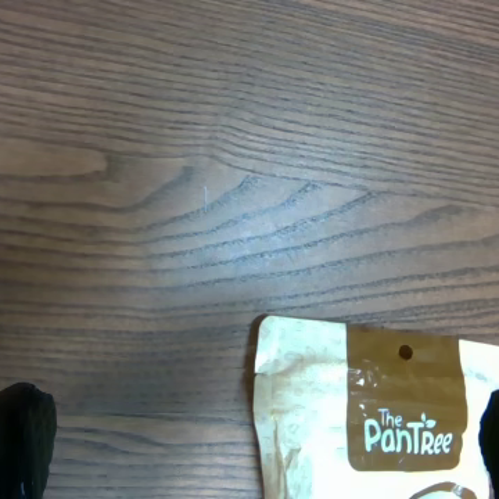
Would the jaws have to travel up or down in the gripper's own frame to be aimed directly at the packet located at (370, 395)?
Down
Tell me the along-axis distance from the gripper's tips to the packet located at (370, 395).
About 0.090 m
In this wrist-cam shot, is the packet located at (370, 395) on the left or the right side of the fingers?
Right
